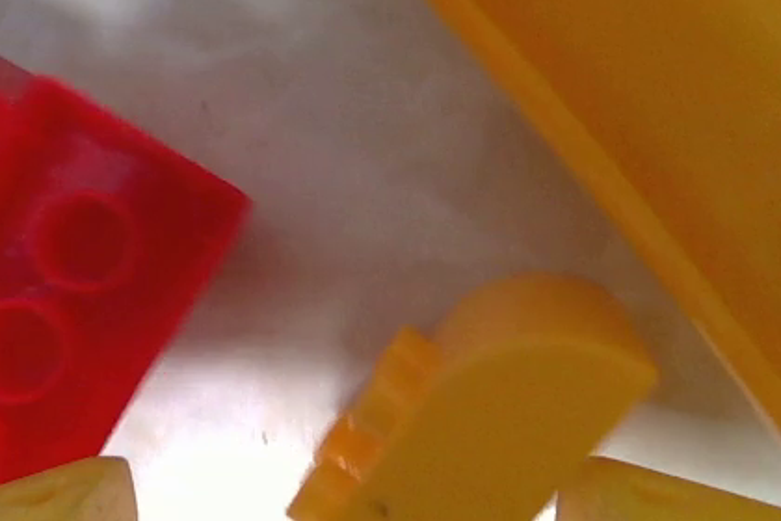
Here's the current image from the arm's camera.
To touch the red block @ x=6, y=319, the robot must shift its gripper 4.3cm left, 2.0cm up and 0.9cm forward.
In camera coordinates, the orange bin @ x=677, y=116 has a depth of 6.6cm.
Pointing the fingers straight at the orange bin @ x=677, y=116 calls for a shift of 3.0cm right and 5.2cm up.
